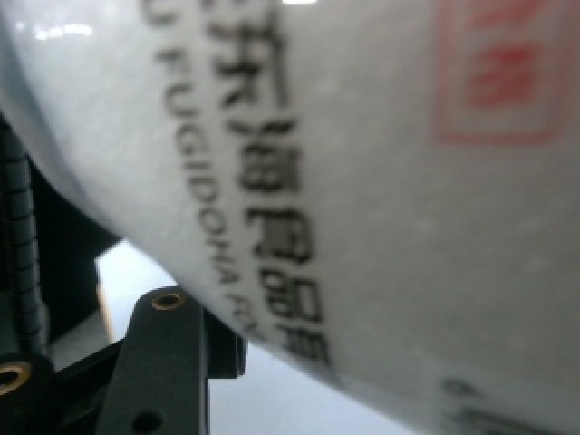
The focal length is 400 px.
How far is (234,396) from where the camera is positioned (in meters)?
0.232

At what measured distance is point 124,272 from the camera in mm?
361

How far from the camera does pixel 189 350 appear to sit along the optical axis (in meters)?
0.074

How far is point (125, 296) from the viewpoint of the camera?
33.8 cm

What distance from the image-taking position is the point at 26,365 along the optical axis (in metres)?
0.070

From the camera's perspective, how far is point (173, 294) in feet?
0.298

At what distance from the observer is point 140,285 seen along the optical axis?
338mm

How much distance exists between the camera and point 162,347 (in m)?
0.074

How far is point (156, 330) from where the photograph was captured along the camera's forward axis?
0.079m
